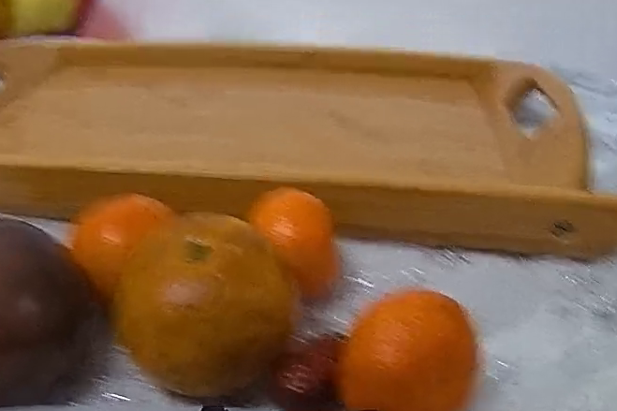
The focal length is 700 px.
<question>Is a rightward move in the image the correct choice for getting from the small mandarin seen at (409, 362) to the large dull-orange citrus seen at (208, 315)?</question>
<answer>no</answer>
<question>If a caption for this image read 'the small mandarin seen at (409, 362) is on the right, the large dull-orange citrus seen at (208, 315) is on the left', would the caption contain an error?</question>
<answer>no</answer>
